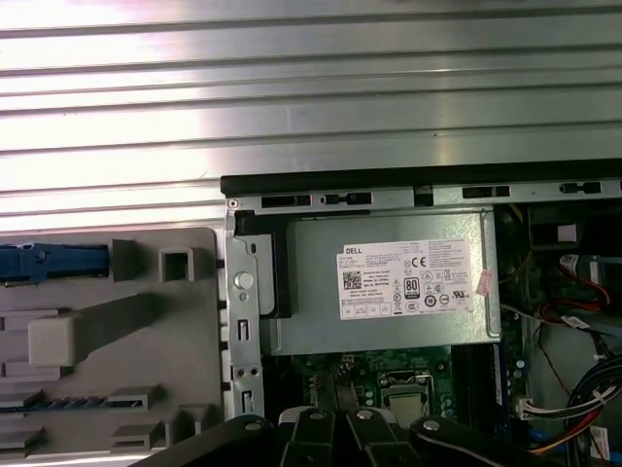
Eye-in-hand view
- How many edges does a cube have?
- 12 edges
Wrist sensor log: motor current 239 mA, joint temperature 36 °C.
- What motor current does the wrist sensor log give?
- The motor current is 239 mA.
- Is the distance from the camera to the spot at x=398, y=144 greater than the distance to the power supply at pixel x=389, y=293? True or false?
- true
- Can you estimate how far the grey holder at pixel x=108, y=332 is from the spot at x=248, y=141?
- They're about 0.211 m apart.
- the depth at the grey holder at pixel x=108, y=332?
- Somewhere near 0.281 m.
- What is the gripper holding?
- The gripper doesn't appear to be holding anything.
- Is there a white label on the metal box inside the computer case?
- Yes
- Give me the range from the camera to the spot at x=248, y=141.
- Looks like 0.380 m.
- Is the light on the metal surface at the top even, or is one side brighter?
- Brighter on the left
